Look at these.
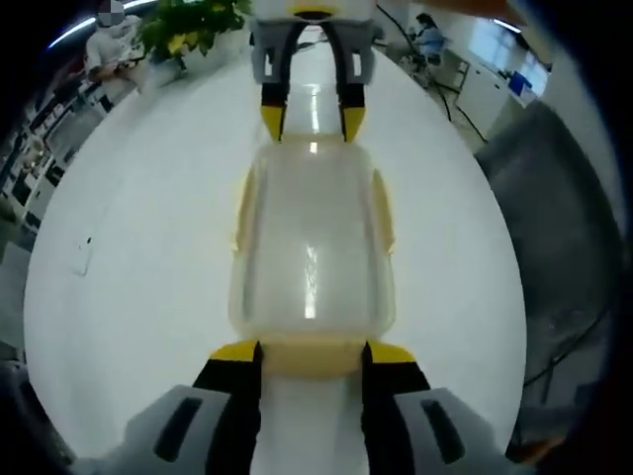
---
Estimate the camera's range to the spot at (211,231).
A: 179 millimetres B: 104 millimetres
A
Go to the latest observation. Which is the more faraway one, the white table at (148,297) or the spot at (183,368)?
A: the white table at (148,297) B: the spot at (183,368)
A
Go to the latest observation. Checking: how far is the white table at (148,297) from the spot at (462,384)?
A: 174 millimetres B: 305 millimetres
B
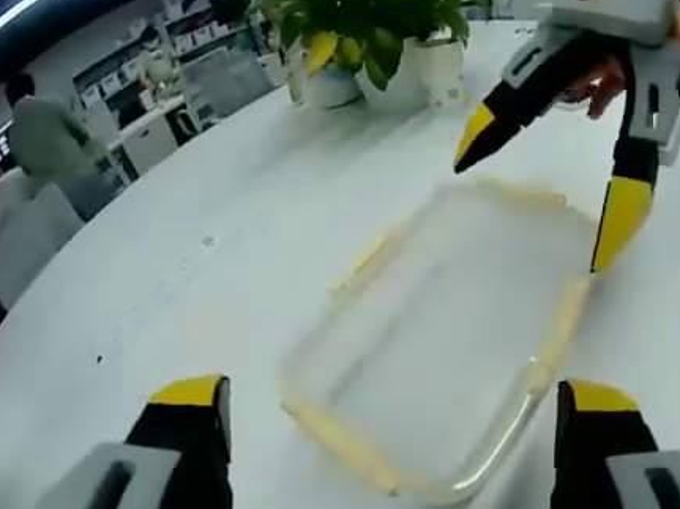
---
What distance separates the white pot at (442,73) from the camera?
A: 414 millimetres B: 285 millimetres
A
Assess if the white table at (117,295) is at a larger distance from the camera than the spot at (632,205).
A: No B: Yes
B
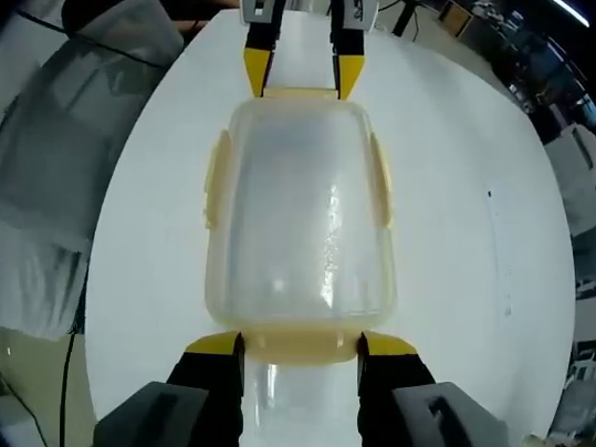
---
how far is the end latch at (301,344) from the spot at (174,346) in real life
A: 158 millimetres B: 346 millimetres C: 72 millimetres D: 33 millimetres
A
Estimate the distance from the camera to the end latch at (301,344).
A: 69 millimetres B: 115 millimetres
B
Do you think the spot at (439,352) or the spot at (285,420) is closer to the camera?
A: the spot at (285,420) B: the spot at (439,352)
A
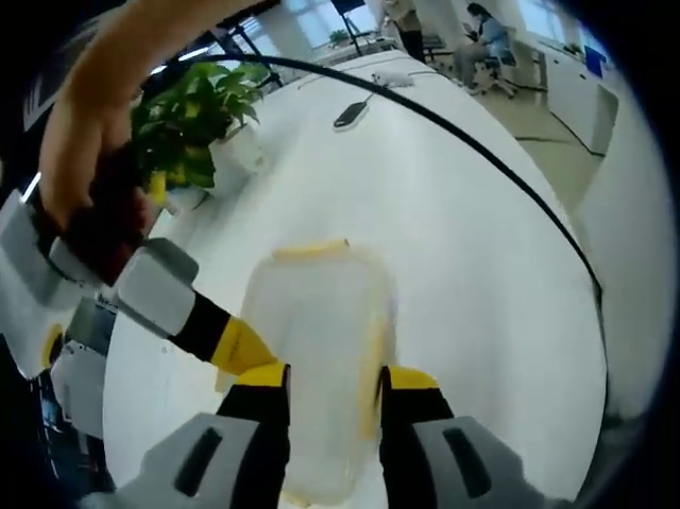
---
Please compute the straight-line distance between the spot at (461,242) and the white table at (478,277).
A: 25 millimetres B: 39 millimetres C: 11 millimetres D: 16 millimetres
B
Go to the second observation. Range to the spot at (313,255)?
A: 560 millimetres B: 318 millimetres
B
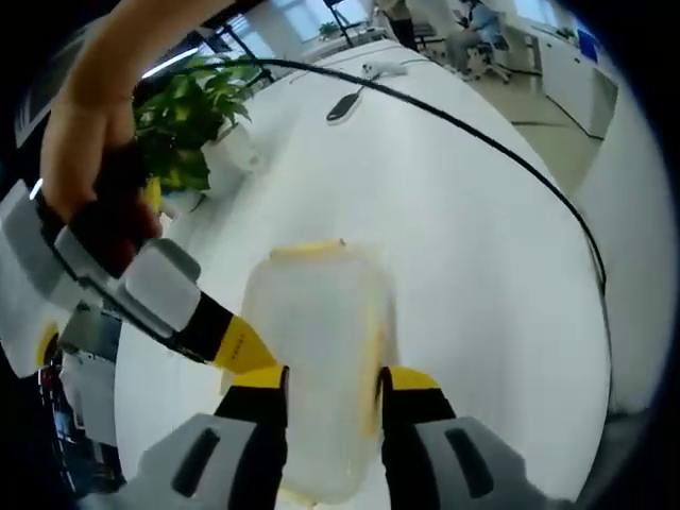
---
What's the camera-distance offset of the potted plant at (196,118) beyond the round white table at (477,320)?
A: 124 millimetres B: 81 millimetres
A
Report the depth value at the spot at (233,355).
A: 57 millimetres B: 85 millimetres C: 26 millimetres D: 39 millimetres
B
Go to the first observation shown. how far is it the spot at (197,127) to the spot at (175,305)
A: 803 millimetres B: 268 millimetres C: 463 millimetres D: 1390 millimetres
B
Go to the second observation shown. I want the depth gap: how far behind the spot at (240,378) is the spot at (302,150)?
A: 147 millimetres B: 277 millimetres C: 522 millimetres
B
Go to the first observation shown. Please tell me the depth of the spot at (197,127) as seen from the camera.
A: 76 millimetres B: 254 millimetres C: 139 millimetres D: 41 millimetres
B
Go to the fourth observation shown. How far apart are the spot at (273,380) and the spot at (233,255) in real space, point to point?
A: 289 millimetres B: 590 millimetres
A
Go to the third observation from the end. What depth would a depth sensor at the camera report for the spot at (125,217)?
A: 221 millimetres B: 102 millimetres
A
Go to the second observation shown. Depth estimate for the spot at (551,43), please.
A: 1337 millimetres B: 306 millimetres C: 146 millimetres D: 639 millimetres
C
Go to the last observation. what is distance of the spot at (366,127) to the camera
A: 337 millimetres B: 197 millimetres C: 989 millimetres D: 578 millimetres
A
